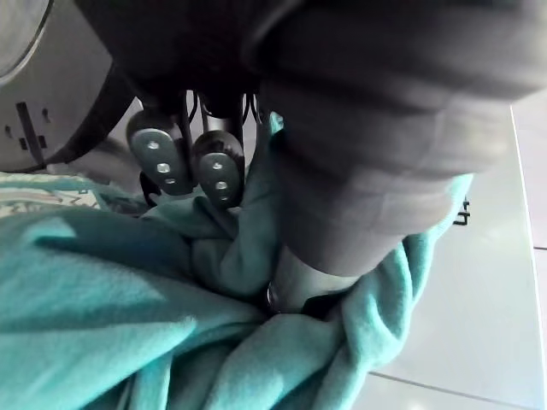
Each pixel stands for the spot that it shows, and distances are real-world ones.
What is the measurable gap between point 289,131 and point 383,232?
38mm

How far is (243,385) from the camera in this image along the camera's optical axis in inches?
2.69

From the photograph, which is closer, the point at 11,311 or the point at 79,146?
the point at 11,311

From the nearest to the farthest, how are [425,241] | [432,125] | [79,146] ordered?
[432,125] < [425,241] < [79,146]

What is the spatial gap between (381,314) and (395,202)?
0.107 feet

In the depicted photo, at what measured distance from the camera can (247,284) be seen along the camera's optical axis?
0.286ft

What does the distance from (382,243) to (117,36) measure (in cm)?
9.0

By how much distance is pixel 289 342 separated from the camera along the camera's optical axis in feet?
0.24

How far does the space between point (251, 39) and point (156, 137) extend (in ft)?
0.16

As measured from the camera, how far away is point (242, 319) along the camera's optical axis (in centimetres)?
8.3

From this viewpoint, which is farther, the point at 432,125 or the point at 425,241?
the point at 425,241

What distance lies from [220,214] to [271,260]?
34 millimetres

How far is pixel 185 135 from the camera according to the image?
92mm

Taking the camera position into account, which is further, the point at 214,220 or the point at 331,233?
the point at 214,220

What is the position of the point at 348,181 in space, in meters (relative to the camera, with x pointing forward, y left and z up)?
(0.061, -0.016, 0.008)

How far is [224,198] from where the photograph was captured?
0.10 meters

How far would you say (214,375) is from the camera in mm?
70

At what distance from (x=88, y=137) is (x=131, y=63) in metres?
0.16

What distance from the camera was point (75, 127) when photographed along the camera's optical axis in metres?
0.18

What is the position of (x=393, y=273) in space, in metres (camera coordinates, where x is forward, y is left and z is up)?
(0.074, -0.033, -0.017)

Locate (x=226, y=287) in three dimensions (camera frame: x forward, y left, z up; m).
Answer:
(0.091, 0.019, -0.026)

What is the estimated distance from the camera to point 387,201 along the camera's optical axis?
6.5cm

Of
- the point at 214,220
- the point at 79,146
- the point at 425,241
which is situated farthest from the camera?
the point at 79,146
